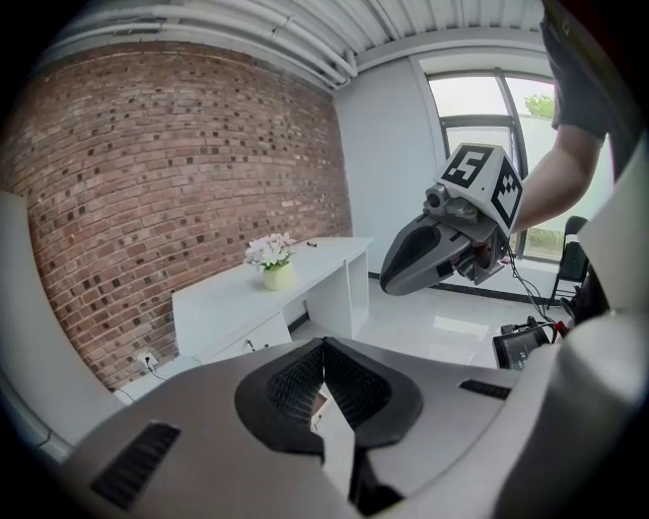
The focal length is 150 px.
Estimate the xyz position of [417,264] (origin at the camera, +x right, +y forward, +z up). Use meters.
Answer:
(0.098, 0.149, -0.004)

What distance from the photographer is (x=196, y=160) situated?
0.670 m

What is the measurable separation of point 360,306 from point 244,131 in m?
1.734

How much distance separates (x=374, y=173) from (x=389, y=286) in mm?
1895

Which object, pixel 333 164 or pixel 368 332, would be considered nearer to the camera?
pixel 368 332

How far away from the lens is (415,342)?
3.342 feet

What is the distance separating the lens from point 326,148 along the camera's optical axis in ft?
4.961

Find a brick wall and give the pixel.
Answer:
(152, 182)

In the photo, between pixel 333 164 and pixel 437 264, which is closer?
pixel 437 264

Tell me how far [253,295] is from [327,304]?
756mm

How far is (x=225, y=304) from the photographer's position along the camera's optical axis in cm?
50.8

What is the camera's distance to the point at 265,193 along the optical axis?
1.070 meters

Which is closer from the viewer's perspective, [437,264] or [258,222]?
[437,264]

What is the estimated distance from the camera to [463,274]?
15.0 cm

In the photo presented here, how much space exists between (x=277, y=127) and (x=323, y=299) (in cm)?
151.5

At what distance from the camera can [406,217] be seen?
1.617 m

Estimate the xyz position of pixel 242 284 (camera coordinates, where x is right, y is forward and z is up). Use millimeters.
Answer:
(-382, 663, -114)

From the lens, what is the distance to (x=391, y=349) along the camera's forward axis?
3.311 ft
